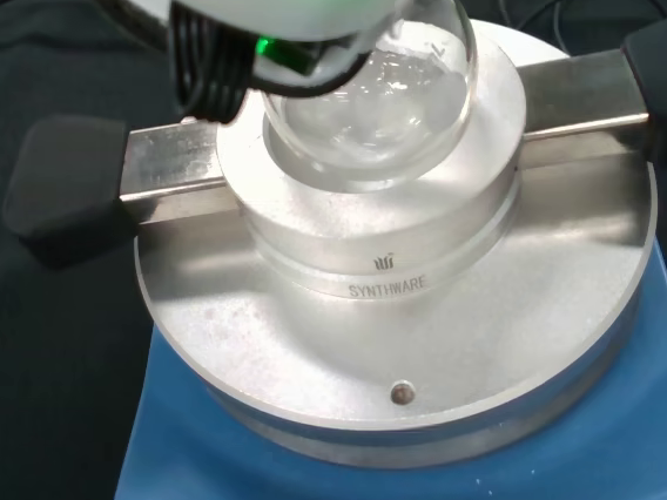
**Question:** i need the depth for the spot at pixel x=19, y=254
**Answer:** 32.9 cm

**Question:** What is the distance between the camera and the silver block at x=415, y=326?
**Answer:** 17.8 cm

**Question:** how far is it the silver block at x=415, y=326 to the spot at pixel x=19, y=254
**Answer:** 22.3 cm

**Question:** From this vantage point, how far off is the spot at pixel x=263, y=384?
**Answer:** 17.6 cm

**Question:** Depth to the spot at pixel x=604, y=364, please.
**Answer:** 18.8 cm

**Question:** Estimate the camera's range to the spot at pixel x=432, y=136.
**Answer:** 16.6 cm

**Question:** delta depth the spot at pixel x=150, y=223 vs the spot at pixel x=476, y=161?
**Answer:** 4.1 cm

